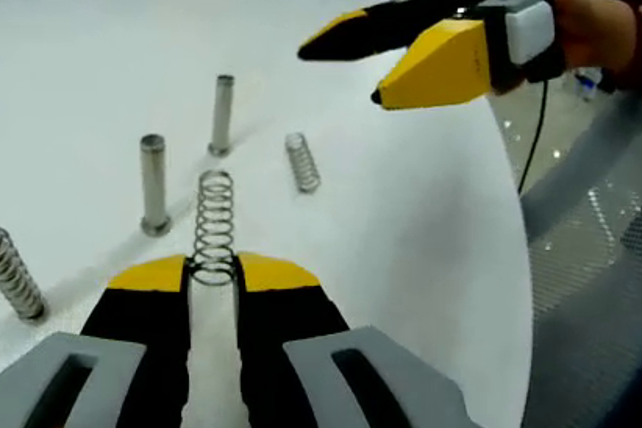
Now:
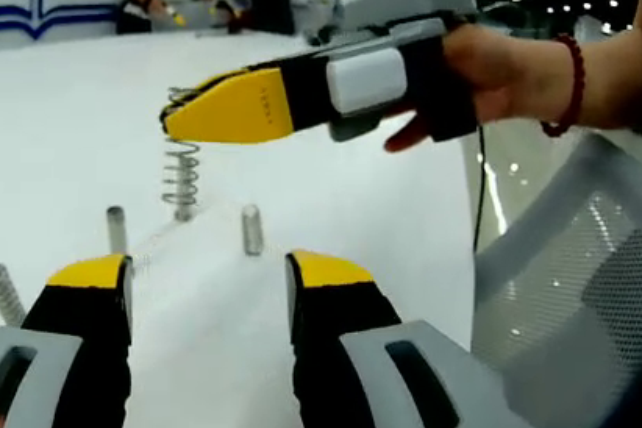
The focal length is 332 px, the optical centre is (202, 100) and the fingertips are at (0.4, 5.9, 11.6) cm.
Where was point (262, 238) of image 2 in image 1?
[315, 172]
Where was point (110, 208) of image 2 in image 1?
[144, 137]
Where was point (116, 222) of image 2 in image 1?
[152, 154]
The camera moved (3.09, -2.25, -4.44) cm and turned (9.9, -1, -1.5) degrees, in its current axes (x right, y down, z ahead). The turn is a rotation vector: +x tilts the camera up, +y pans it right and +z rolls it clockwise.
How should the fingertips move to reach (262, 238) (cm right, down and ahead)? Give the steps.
Match in image 1: (315, 172)
Lens distortion: small
Corrected for the turn = (315, 172) rotated by (-9.9, 1, 1.5) degrees = (325, 239)
Shift in x = 325 - 262 = 63 px
Pixels from centre = 325 - 202 = 123 px
Depth = (focal length * move right - pixels from centre * move ahead) / shift = (332 * 3.09 - 123 * (-4.44)) / 63 = (1025.88 - (-546.12)) / 63 = 1572 / 63 = 25.0 cm
Right of the camera ~ 4.9 cm
Down from the camera ~ 11.3 cm
From the fingertips = (right, down, depth) - fingertips = (4.9, 11.3, 25.0) - (0.4, 5.9, 11.6) = (4.5, 5.4, 13.4) cm
Between the fingers? no
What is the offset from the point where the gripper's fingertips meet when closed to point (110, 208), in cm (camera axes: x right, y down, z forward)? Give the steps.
Match in image 1: (144, 137)
Lens distortion: too large to triangulate
Estimated depth ~ 19.0 cm
Right of the camera ~ -5.6 cm
Down from the camera ~ 6.6 cm
From the fingertips = (right, down, depth) - fingertips = (-5.6, 6.6, 19.0) - (0.4, 5.9, 11.6) = (-6.0, 0.7, 7.4) cm
Between the fingers? no
